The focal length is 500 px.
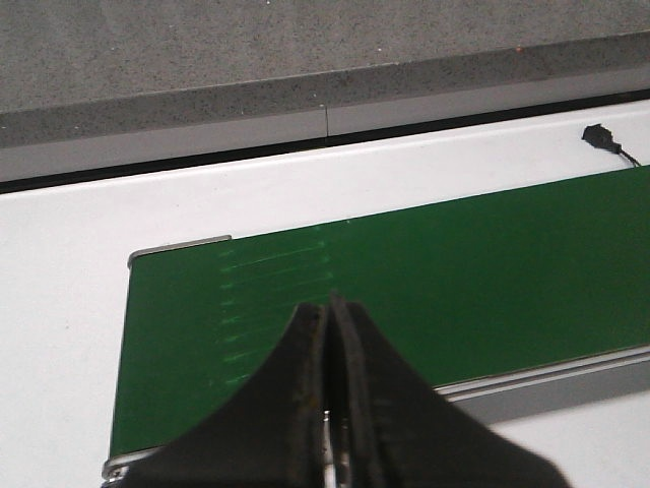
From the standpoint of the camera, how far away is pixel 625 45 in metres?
0.532

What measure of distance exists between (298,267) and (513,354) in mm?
154

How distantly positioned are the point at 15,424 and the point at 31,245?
0.186m

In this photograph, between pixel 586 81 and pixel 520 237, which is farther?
pixel 586 81

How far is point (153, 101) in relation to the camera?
1.627 ft

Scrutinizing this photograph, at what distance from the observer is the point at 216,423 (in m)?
0.067

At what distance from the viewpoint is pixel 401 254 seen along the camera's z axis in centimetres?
36.5

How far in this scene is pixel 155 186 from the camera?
0.540 m

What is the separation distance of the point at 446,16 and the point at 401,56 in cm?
10.4

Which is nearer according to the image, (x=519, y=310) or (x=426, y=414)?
(x=426, y=414)

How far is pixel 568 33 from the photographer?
0.522 metres

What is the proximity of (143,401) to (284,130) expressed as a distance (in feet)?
1.094

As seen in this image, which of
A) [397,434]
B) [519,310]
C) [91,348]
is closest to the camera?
[397,434]

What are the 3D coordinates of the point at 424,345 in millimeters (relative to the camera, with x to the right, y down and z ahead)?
(62, 78, 313)

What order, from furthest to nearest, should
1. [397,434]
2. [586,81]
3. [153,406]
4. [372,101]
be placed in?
[586,81] → [372,101] → [153,406] → [397,434]

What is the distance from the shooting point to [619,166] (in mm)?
513

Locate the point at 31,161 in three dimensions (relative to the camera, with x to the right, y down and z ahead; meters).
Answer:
(-0.313, -0.064, 0.536)

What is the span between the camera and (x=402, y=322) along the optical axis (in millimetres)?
325

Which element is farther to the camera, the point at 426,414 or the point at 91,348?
the point at 91,348

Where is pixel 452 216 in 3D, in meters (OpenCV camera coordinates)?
(0.099, -0.004, 0.388)

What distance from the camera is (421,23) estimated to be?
0.561 m

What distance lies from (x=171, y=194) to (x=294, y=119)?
0.505 feet

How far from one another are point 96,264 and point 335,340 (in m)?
0.418
